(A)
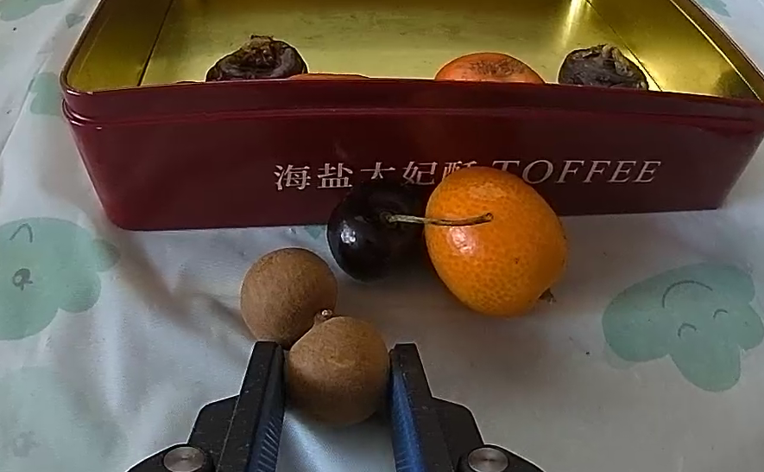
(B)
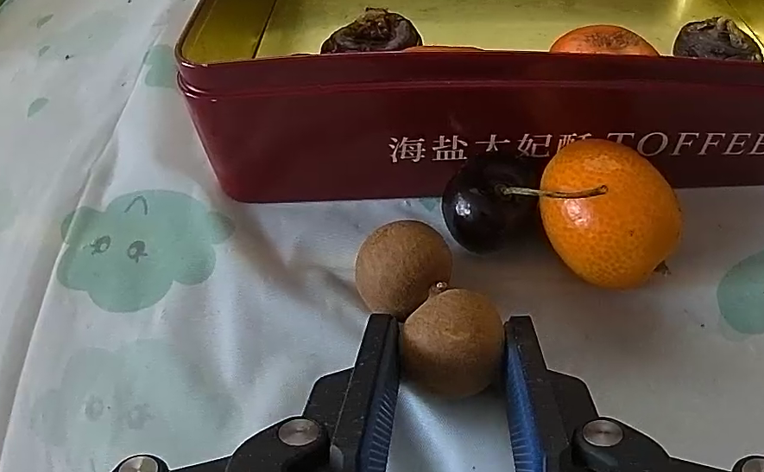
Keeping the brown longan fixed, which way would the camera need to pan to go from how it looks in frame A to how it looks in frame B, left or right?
left
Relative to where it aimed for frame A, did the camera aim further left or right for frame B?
left
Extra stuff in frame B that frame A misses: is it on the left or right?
left
